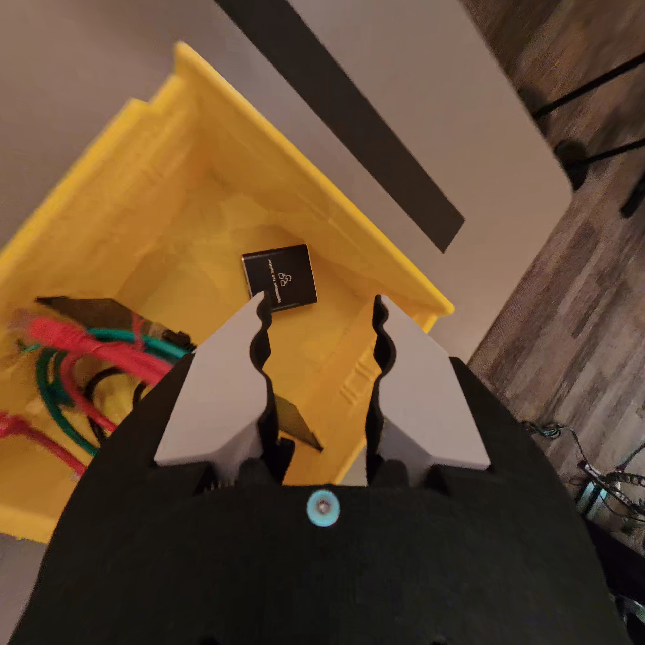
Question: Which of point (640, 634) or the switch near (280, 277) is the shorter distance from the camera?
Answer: Of point (640, 634) and the switch near (280, 277), nearest the camera position is the switch near (280, 277).

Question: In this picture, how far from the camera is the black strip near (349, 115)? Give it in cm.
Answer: From where the picture was taken, the black strip near (349, 115) is about 25.4 centimeters away.

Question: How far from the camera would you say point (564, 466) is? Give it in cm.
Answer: In camera coordinates, point (564, 466) has a depth of 167.1 centimeters.

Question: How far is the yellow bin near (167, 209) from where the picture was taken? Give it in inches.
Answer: The camera is separated from the yellow bin near (167, 209) by 7.9 inches.

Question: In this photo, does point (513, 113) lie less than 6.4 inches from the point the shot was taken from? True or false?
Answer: false

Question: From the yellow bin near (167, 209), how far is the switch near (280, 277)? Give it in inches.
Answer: The yellow bin near (167, 209) and the switch near (280, 277) sit about 3.8 inches from each other.

